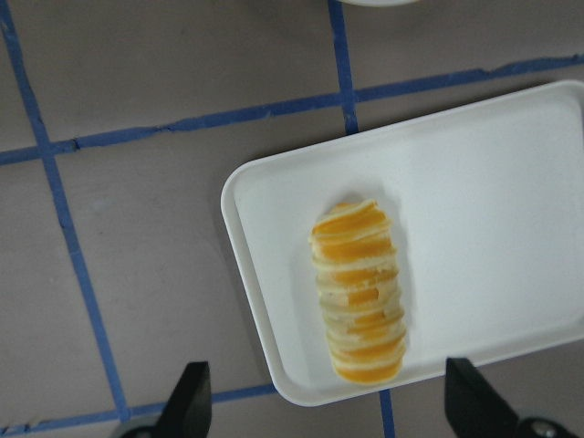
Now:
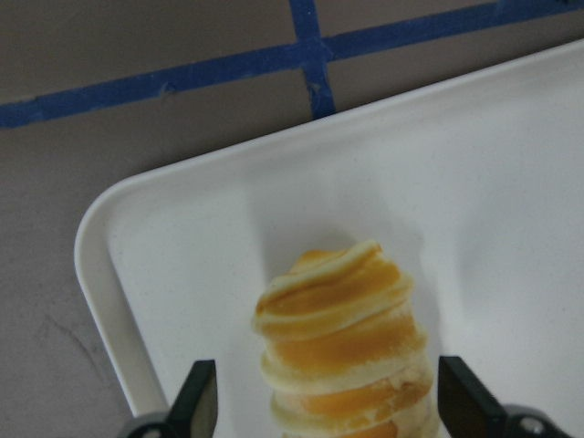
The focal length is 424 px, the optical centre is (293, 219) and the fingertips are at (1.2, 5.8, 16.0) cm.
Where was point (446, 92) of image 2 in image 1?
[418, 124]
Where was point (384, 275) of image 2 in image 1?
[377, 216]
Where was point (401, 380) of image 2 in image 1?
[381, 268]
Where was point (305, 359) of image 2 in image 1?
[335, 254]
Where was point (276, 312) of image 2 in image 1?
[323, 232]
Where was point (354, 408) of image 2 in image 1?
[358, 279]
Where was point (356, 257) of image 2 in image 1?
[364, 207]
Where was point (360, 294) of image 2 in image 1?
[365, 225]
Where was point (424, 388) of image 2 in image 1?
[393, 274]
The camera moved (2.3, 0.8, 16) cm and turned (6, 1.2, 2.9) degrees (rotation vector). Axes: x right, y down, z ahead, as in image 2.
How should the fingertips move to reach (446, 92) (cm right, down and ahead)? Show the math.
In image 1: (418, 124)
Lens distortion: small
With the camera's turn undone = (418, 124) rotated by (-6, -1.2, -2.9) degrees = (402, 164)
Disparity in y = 164 - 92 = 72 px
Pixels from centre = 164 - 219 = -55 px
Depth = (focal length * move down - pixels from centre * move ahead) / disparity = (424 * 0.8 - (-55) * 16) / 72 = (339.2 - (-880)) / 72 = 1219.2 / 72 = 16.9 cm
Right of the camera = (x - centre x) * depth / focal length = (446 - 293) * 16.9 / 424 = 6.1 cm
Down from the camera = (y - centre y) * depth / focal length = (92 - 219) * 16.9 / 424 = -5.1 cm
From the fingertips = (right, down, depth) - fingertips = (6.1, -5.1, 16.9) - (1.2, 5.8, 16.0) = (4.9, -10.9, 0.9) cm
Between the fingers? no
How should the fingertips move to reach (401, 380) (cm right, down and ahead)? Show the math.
In image 1: (381, 268)
Lens distortion: small
With the camera's turn undone = (381, 268) rotated by (-6, -1.2, -2.9) degrees = (377, 309)
Disparity in y = 309 - 380 = -71 px
Pixels from centre = 309 - 219 = 90 px
Depth = (focal length * move down - pixels from centre * move ahead) / disparity = (424 * 0.8 - 90 * 16) / (-71) = (339.2 - 1440) / (-71) = -1100.8 / (-71) = 15.5 cm
Right of the camera = (x - centre x) * depth / focal length = (401 - 293) * 15.5 / 424 = 3.9 cm
Down from the camera = (y - centre y) * depth / focal length = (380 - 219) * 15.5 / 424 = 5.9 cm
From the fingertips = (right, down, depth) - fingertips = (3.9, 5.9, 15.5) - (1.2, 5.8, 16.0) = (2.7, 0.1, -0.5) cm
Between the fingers? maybe
